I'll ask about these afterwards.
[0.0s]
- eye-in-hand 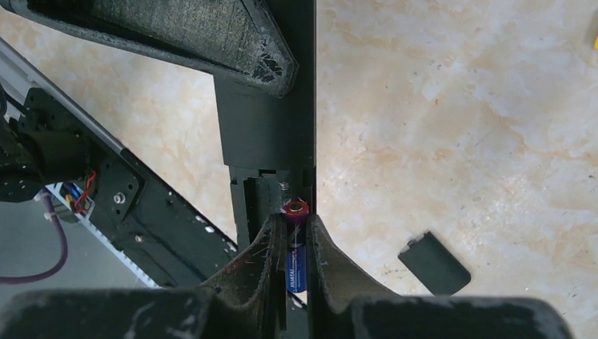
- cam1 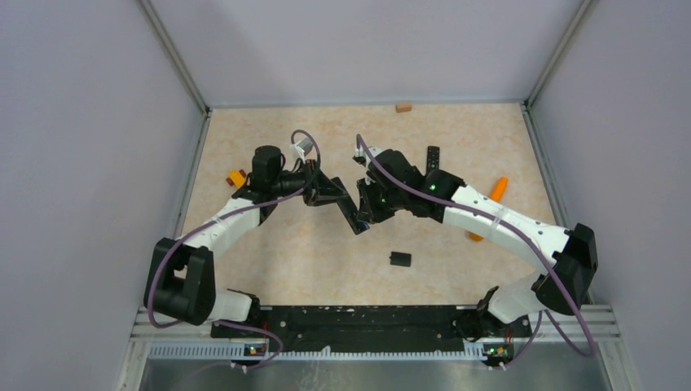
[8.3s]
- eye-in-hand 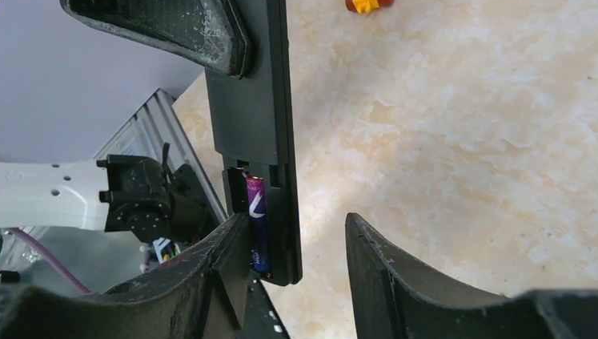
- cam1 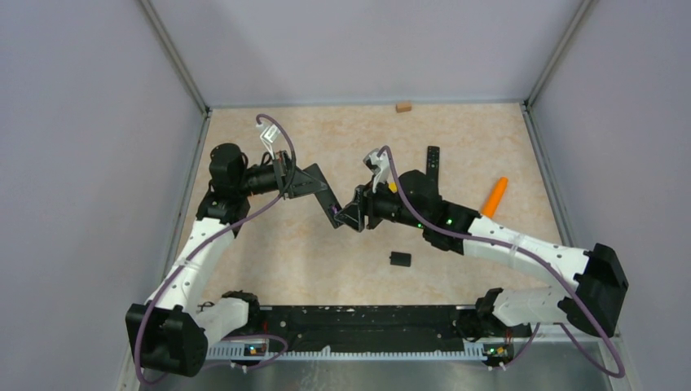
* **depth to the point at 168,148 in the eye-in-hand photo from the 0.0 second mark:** 40 cm
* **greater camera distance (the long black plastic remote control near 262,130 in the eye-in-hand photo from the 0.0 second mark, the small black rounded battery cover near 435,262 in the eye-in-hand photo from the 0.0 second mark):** The small black rounded battery cover
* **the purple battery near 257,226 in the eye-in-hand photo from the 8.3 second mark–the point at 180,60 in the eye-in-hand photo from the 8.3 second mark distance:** 60 cm
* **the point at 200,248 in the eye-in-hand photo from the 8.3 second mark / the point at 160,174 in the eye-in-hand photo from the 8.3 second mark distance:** 35 cm
